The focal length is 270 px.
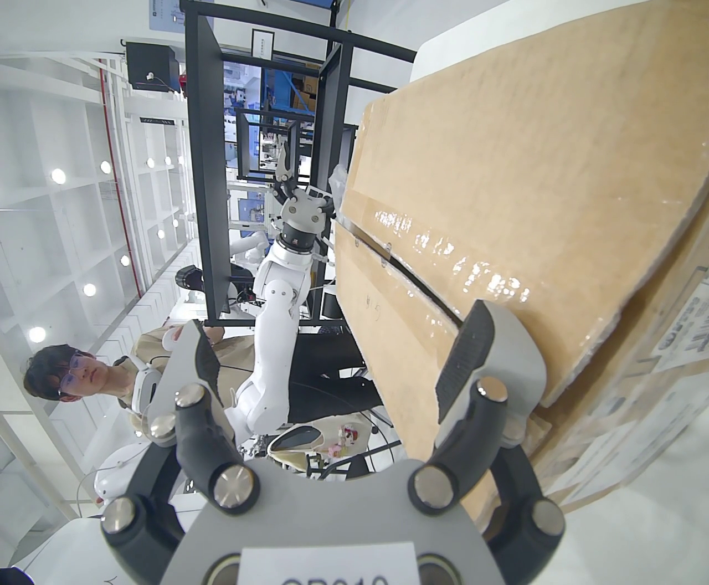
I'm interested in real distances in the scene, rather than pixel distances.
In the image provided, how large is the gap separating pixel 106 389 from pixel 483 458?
4.106 feet

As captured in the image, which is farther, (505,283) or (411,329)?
(411,329)

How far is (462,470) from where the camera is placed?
0.06 metres

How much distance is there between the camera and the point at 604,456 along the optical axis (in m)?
0.12

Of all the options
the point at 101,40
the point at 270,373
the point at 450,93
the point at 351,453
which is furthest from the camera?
the point at 101,40

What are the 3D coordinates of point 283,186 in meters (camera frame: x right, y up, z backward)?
(-0.101, 0.169, -0.423)

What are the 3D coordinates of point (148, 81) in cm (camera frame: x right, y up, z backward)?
(-236.2, 255.3, -294.4)

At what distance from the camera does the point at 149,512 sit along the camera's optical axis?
0.205ft

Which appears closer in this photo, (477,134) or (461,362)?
(461,362)

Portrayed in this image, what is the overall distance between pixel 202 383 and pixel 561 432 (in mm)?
125

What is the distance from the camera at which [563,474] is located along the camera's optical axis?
0.383 feet

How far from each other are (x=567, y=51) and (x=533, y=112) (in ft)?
0.07

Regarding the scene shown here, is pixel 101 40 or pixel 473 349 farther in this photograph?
pixel 101 40

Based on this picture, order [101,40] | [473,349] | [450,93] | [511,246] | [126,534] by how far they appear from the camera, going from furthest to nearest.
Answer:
[101,40] > [450,93] > [511,246] > [473,349] > [126,534]

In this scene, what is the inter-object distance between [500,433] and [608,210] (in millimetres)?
73

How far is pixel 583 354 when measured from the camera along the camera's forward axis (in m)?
0.08

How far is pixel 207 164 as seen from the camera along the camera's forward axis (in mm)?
660

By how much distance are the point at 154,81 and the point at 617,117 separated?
4.49 metres

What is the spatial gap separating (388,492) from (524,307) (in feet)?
0.29

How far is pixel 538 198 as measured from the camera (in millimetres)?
97

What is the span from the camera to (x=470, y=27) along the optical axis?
1.114 ft

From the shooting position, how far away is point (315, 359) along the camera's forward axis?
3.356 feet

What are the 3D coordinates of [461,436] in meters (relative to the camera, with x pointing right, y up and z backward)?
(0.028, -0.035, -0.065)
